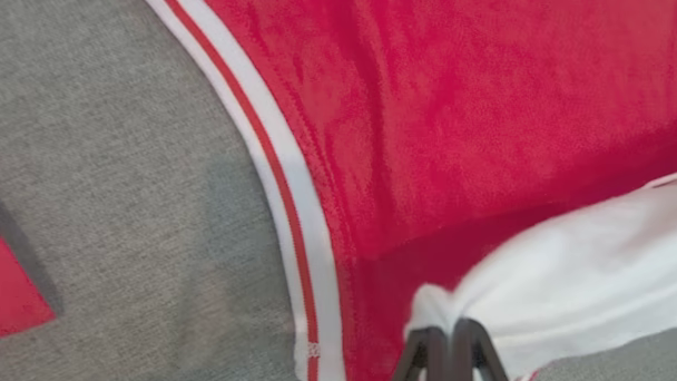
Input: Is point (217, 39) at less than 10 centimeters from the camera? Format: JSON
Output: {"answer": false}
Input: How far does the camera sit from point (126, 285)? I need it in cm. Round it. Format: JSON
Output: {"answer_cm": 19}
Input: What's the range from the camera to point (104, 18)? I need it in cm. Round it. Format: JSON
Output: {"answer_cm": 20}
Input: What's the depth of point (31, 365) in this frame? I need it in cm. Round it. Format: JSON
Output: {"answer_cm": 18}
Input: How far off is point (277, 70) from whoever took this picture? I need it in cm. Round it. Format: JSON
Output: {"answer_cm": 19}
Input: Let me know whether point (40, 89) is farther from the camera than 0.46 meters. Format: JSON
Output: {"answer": false}
